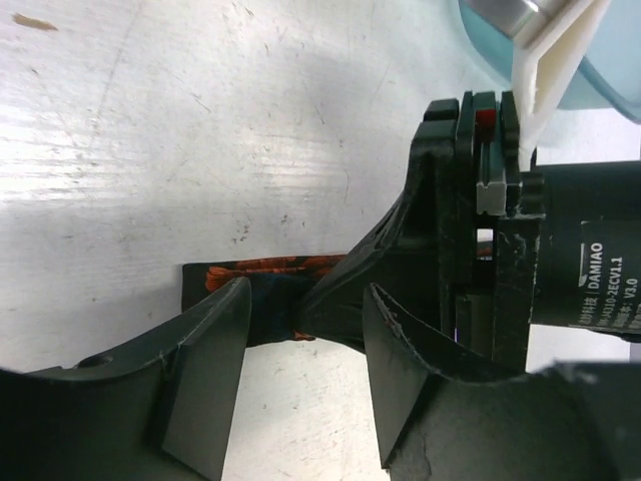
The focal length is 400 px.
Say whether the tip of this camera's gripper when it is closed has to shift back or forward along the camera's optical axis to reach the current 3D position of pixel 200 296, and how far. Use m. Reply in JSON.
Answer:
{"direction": "forward", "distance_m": 0.032}

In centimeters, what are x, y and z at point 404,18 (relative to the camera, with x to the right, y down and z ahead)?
(5.5, -14.7, 25.3)

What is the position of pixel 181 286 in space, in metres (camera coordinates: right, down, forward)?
(-0.062, 0.019, 0.178)

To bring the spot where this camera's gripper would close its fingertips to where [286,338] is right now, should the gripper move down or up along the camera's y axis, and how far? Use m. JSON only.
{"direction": "down", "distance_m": 0.030}

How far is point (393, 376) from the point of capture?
0.290ft

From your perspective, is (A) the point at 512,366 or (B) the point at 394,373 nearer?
(B) the point at 394,373

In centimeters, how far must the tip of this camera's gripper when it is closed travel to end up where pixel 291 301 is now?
5.0

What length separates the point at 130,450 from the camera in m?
0.063

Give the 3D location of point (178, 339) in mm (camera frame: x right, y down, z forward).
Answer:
(-31, 21, 88)

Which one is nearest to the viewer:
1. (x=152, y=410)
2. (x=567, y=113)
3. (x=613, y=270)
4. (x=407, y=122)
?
(x=152, y=410)

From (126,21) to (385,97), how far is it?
14.9 centimetres

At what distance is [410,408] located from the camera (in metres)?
0.072

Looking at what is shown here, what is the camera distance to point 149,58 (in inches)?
6.42

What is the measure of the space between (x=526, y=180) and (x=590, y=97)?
0.263 metres

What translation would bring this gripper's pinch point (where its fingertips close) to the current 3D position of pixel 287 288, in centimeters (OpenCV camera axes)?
(-1.0, 0.4, 4.6)

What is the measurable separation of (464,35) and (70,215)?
0.288 m

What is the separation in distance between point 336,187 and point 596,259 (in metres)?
0.141

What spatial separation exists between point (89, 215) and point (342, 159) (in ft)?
0.439

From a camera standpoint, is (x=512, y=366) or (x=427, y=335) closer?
(x=427, y=335)

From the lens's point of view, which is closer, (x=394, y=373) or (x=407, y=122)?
(x=394, y=373)

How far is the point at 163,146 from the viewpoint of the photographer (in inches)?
6.65

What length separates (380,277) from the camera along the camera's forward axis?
15.3 centimetres

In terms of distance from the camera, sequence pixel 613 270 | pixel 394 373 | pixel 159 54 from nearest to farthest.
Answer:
pixel 394 373 < pixel 613 270 < pixel 159 54

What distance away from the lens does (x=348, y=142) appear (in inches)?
9.10

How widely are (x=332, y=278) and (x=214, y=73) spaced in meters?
0.108

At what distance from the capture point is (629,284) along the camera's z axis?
10.9 centimetres

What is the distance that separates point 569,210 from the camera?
11.4 centimetres
